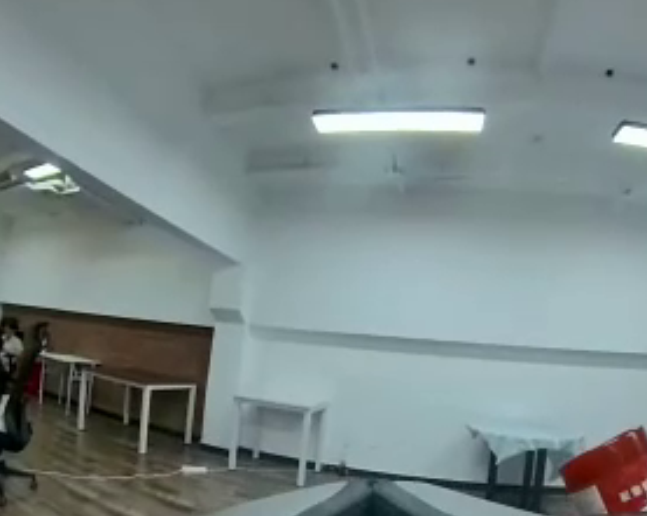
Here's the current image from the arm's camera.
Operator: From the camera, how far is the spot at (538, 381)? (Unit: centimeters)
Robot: 303.1 cm or so.
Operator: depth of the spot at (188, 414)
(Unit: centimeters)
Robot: The depth is 393.9 cm.
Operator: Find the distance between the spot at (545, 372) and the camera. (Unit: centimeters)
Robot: 303.4 cm.
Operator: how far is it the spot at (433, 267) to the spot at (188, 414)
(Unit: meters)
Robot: The distance is about 3.358 m.
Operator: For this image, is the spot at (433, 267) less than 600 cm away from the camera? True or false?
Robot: true
